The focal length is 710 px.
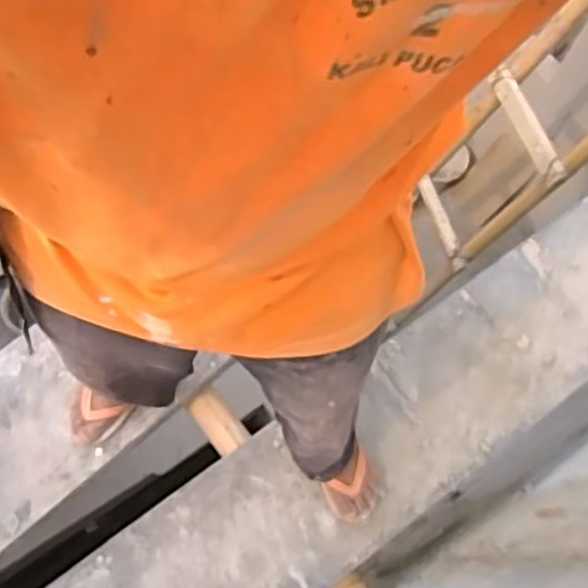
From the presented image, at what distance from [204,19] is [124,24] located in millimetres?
24

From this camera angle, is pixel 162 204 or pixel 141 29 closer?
pixel 141 29

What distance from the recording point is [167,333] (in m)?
0.566

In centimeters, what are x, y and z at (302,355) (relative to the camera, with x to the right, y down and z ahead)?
(0.7, 5.6, 62.6)

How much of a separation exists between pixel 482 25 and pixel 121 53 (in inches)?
4.64

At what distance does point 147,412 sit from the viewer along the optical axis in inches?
53.57

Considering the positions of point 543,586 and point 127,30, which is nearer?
point 127,30

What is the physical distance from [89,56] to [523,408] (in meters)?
1.342

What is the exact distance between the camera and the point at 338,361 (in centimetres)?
65.9

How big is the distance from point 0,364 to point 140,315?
0.977 meters

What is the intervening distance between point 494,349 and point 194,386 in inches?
24.14

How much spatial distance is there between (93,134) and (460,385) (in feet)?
4.085

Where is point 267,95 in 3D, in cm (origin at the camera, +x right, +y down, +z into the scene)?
(-1.0, -7.0, 26.9)

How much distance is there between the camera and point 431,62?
261 mm

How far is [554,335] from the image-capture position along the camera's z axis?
1.496 metres

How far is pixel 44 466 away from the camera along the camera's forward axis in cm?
131.4

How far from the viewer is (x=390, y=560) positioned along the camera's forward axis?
1.733 meters

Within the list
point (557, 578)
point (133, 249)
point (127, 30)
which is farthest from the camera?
point (557, 578)

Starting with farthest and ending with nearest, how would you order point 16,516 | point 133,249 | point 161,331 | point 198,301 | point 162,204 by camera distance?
point 16,516 → point 161,331 → point 198,301 → point 133,249 → point 162,204

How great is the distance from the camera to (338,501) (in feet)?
4.263

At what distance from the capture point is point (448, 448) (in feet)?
4.510

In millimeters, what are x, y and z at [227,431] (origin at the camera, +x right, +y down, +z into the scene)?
(-134, 278, 1407)

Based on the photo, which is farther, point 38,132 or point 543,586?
point 543,586
